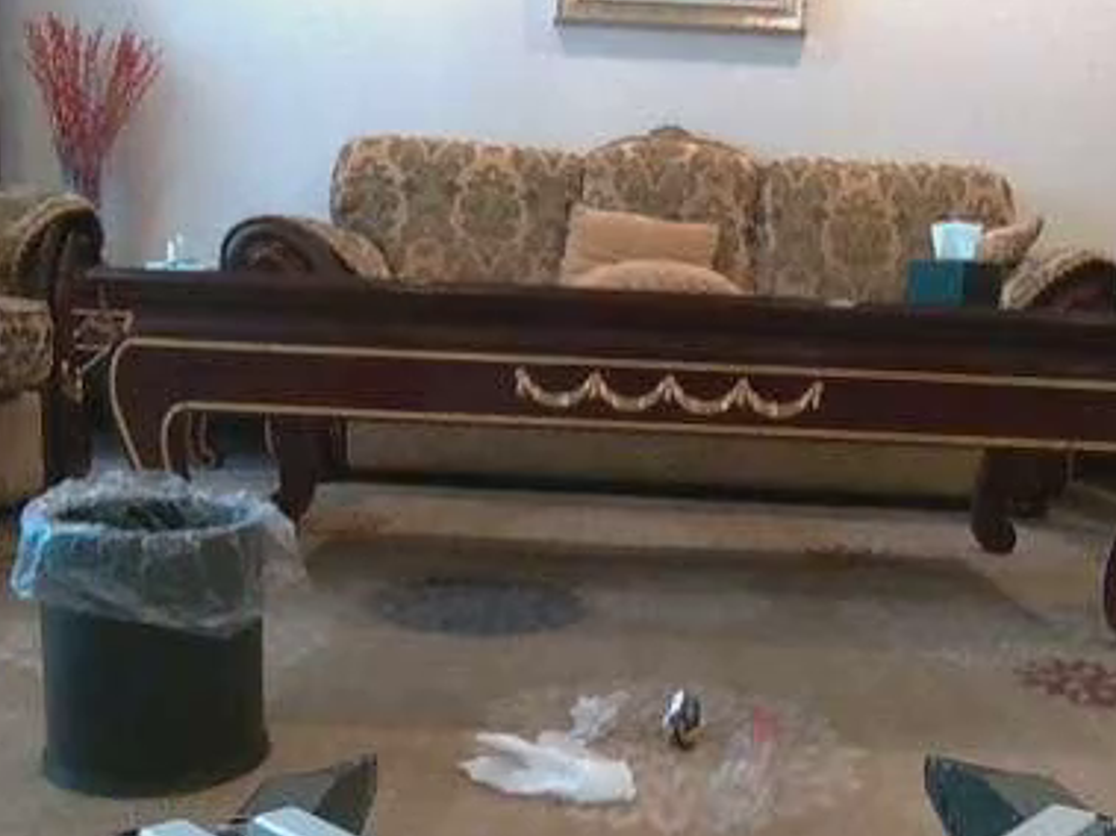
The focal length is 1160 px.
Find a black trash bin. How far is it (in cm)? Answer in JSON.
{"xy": [136, 566], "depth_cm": 107.7}
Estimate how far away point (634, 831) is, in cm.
109.6
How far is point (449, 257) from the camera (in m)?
3.41
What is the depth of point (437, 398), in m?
1.73
